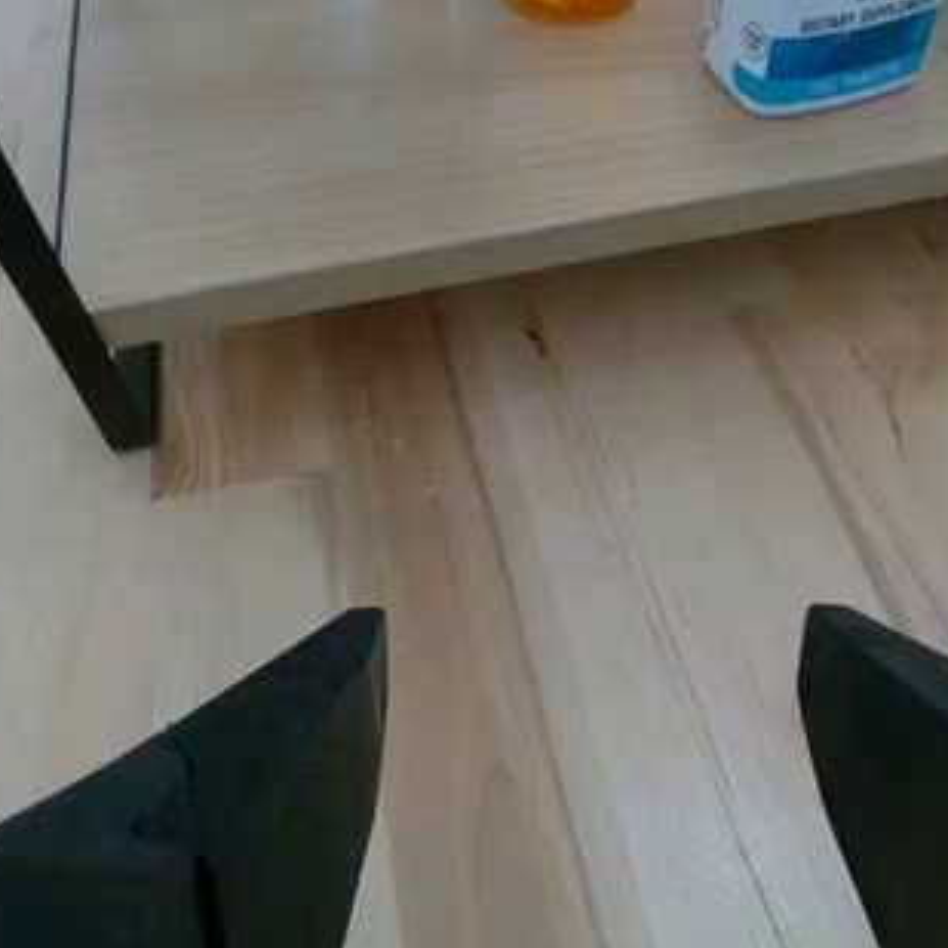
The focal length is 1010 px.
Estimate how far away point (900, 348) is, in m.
0.263
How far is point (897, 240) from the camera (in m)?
0.288
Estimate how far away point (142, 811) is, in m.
0.064
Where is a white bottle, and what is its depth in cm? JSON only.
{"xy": [823, 1], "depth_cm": 21.9}
